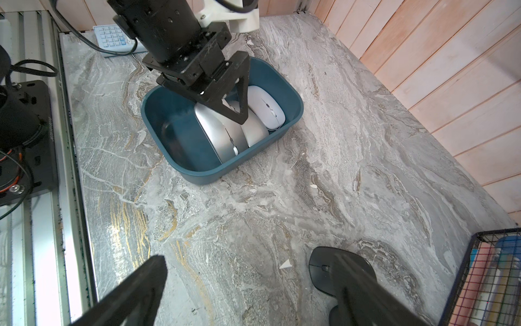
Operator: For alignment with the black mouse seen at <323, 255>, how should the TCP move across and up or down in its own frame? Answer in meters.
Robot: right by 0.101 meters, down by 0.139 meters
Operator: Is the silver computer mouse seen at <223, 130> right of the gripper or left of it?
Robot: left
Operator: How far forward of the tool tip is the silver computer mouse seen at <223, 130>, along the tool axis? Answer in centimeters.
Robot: 21.7 centimeters
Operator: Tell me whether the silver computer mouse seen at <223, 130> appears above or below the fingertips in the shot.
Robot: above
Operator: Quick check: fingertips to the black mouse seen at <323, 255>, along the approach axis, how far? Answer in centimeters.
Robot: 11.3 centimeters
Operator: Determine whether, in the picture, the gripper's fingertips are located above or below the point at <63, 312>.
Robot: above
